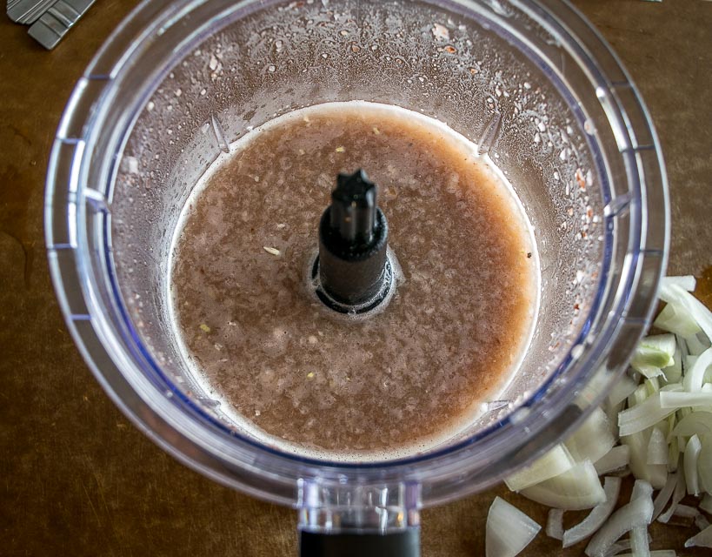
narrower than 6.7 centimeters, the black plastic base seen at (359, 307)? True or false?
true
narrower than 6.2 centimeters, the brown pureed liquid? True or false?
false
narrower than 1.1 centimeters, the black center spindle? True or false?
false
